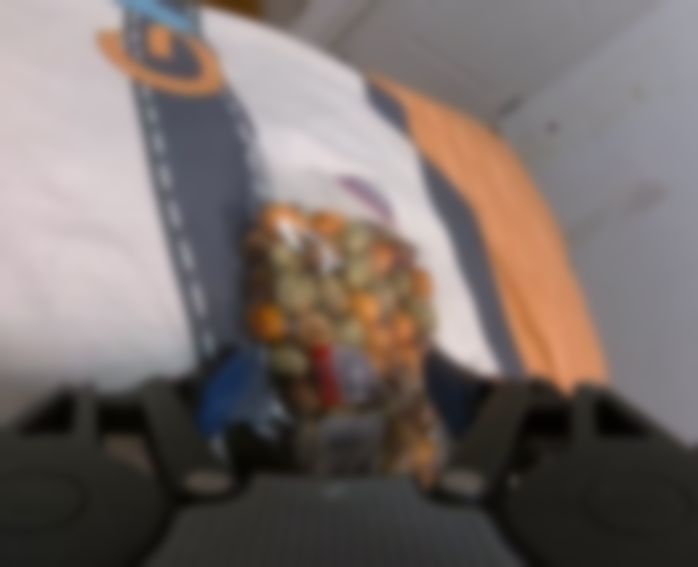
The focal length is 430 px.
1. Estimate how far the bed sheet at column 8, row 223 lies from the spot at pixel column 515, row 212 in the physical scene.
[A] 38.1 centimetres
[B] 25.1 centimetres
A
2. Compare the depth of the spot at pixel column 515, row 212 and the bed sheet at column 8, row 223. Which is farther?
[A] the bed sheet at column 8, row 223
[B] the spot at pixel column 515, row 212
B
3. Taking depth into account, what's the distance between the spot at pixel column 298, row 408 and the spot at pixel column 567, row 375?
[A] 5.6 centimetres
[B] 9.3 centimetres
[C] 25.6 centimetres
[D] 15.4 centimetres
C
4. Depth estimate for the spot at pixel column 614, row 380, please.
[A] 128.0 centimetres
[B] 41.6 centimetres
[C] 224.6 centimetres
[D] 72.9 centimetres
A
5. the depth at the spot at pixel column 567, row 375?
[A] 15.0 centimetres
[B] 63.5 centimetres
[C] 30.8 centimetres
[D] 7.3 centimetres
C
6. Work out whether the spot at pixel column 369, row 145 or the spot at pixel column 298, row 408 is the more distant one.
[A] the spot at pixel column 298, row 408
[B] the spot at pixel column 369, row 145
B
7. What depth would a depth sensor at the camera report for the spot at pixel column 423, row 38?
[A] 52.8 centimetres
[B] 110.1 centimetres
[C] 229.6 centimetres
B
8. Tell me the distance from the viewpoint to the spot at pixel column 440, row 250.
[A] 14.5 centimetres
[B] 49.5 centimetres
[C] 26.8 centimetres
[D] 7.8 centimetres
C
